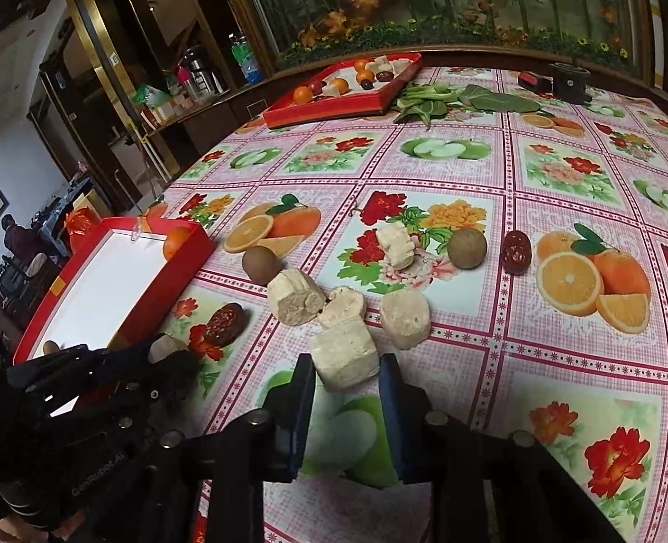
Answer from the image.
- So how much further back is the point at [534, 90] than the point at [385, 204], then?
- 10.9 centimetres
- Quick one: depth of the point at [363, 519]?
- 8.6 centimetres
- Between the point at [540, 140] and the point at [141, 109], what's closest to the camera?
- the point at [540, 140]
